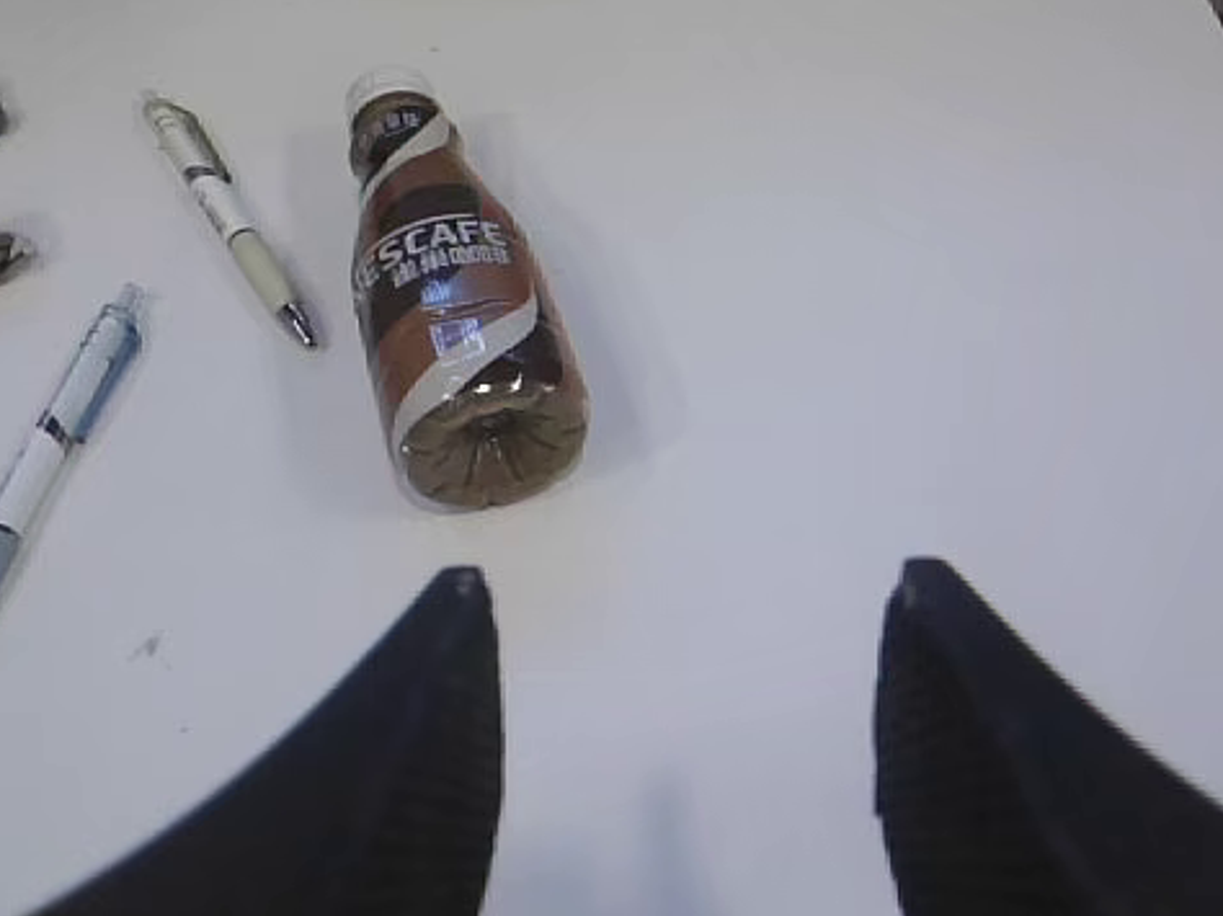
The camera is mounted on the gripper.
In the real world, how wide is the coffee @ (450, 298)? roughly 54 millimetres
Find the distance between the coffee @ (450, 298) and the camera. roughly 357 millimetres
